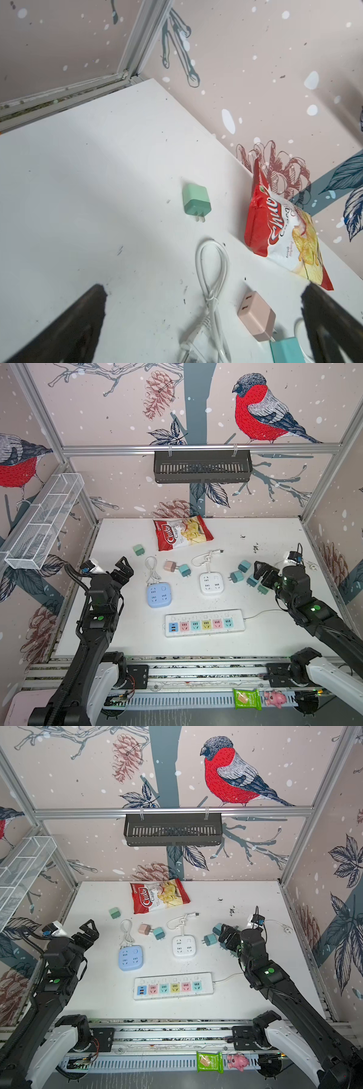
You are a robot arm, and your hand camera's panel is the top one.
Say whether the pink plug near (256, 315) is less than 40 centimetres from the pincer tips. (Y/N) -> Y.
